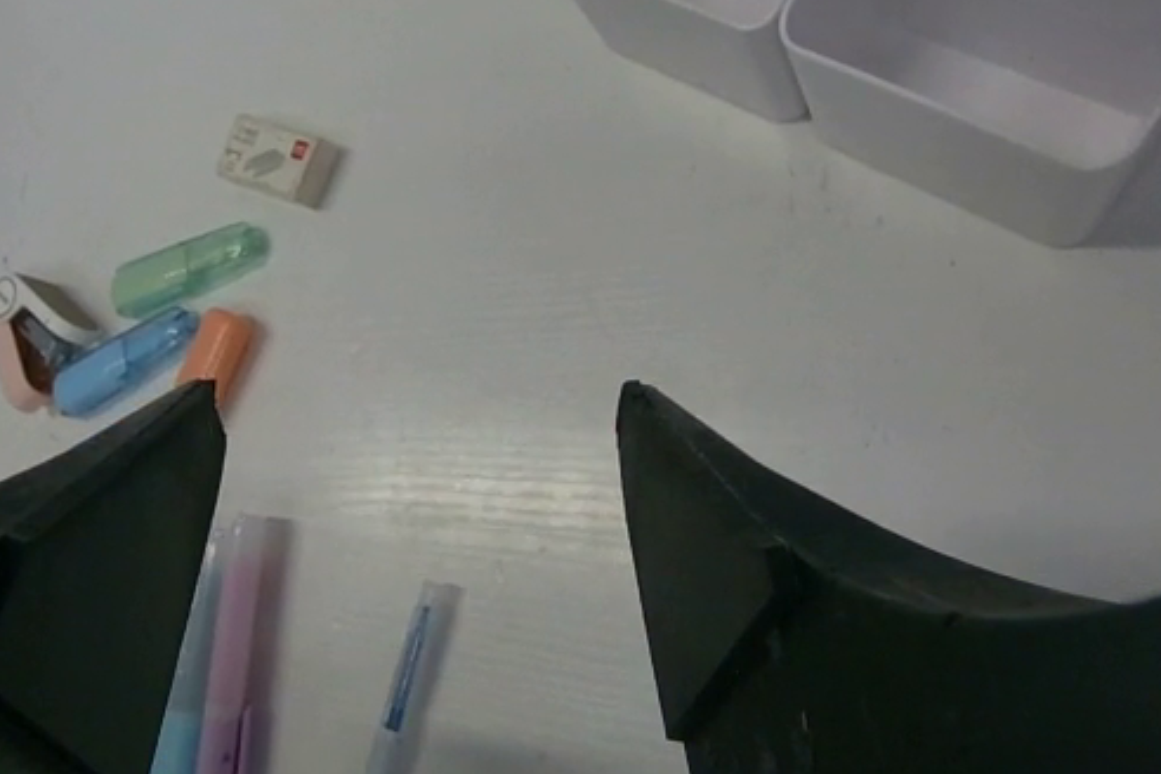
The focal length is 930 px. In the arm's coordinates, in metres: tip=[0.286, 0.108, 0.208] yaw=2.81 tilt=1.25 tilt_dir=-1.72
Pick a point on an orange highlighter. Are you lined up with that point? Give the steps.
Orange highlighter: pixel (225, 338)
Going straight down, the gripper lands at: (710, 509)
Error right in the image ≈ -0.197 m
Error up in the image ≈ 0.079 m
Image right, in the arm's axes = (cos(yaw), sin(yaw)) = (cos(2.81), sin(2.81)) = (-0.946, 0.326)
Image up, in the arm's axes = (-sin(yaw), cos(yaw)) = (-0.326, -0.946)
Move = error right × image right + error up × image up = -0.197 × (-0.946, 0.326) + 0.079 × (-0.326, -0.946) = (0.161, -0.139) m
Target = tip + move = (0.286, 0.108) + (0.161, -0.139) = (0.447, -0.031) m
Length of the move = √(0.161² + (-0.139)²) = 0.213 m
Lined up (within 0.02 m)? 0.213 ≥ 0.02, so no
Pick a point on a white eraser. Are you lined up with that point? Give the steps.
White eraser: pixel (277, 161)
Going straight down, the gripper lands at: (710, 509)
Error right in the image ≈ -0.172 m
Error up in the image ≈ 0.156 m
Image right, in the arm's axes = (cos(yaw), sin(yaw)) = (cos(2.81), sin(2.81)) = (-0.946, 0.326)
Image up, in the arm's axes = (-sin(yaw), cos(yaw)) = (-0.326, -0.946)
Move = error right × image right + error up × image up = -0.172 × (-0.946, 0.326) + 0.156 × (-0.326, -0.946) = (0.112, -0.204) m
Target = tip + move = (0.286, 0.108) + (0.112, -0.204) = (0.398, -0.096) m
Length of the move = √(0.112² + (-0.204)²) = 0.233 m
Lined up (within 0.02 m)? 0.233 ≥ 0.02, so no
